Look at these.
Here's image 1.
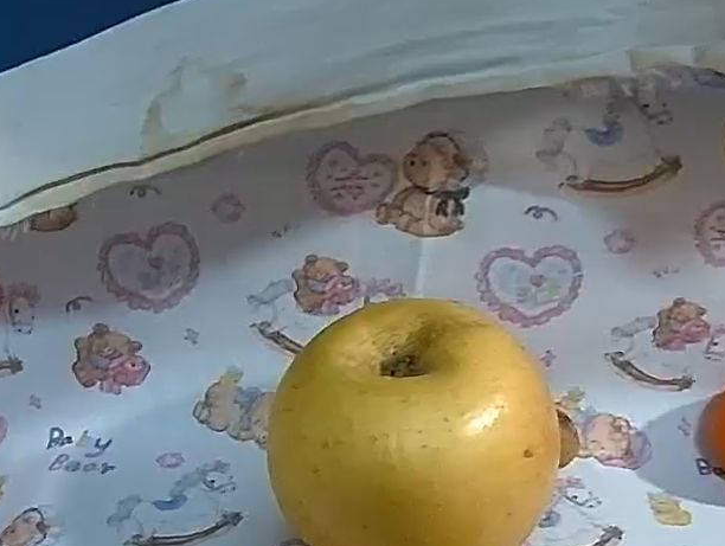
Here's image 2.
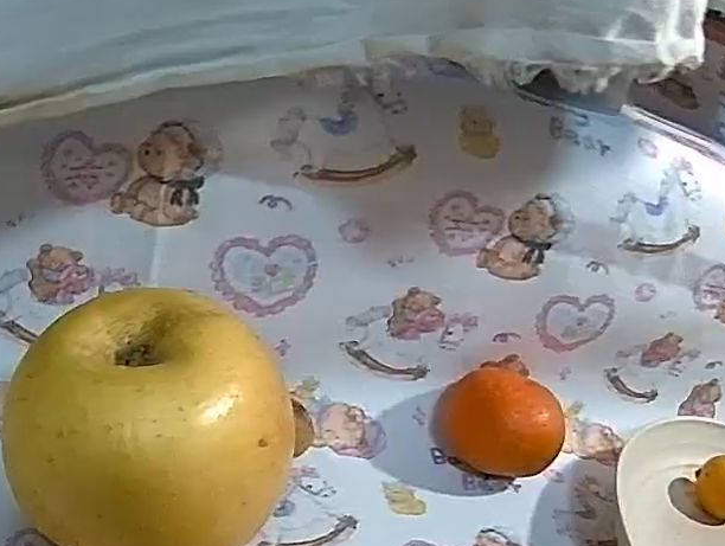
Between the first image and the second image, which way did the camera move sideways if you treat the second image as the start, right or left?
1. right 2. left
2
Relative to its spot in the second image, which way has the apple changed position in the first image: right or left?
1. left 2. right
2
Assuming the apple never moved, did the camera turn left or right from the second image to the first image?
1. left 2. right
1
